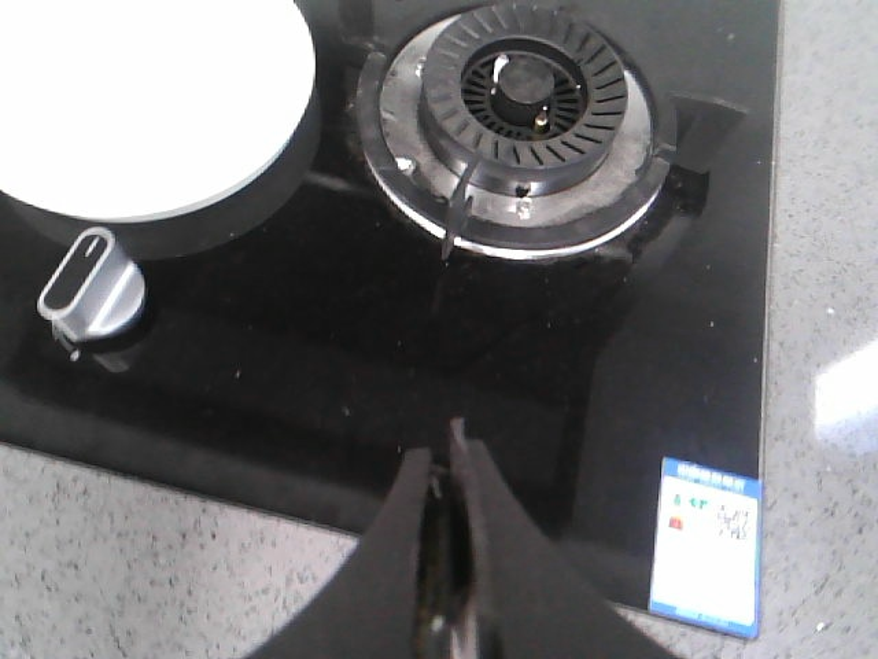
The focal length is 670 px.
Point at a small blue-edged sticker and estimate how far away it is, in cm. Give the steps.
Pixel: (709, 540)
Endpoints: (702, 626), (717, 469)
Size in pixels = sqrt((717 - 702)**2 + (626 - 469)**2) = 158 px
Physical size ~ 6.8 cm
Depth = focal length * physical size / size in pixels = 670 * 6.8 / 158 = 28.8 cm
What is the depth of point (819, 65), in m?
0.44
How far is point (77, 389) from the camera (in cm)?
30.9
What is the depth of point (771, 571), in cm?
30.4
